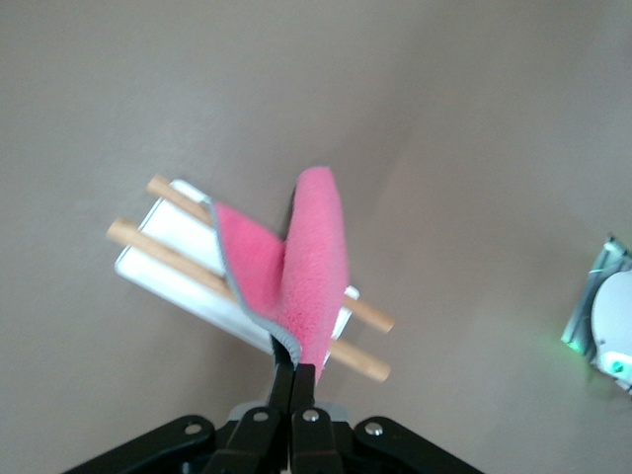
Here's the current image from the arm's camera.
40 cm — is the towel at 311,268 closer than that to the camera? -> Yes
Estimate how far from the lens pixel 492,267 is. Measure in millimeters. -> About 523 mm from the camera.
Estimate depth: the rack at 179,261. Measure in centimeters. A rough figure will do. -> 29 cm from the camera.
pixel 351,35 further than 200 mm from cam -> Yes
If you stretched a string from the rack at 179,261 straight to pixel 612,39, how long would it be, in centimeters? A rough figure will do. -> Best guess: 77 cm.
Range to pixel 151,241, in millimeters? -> Its depth is about 266 mm.
